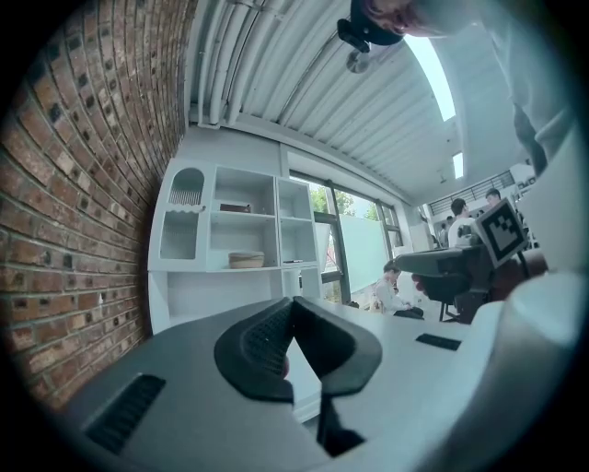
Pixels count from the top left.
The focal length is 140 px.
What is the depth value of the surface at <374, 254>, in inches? 98.1 inches
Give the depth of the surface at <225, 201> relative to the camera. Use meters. 0.955 meters
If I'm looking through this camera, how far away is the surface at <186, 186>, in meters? 0.636 meters
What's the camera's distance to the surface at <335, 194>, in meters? 2.333 meters
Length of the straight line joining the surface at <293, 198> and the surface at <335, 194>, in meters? 1.349 meters
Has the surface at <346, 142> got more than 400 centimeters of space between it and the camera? no
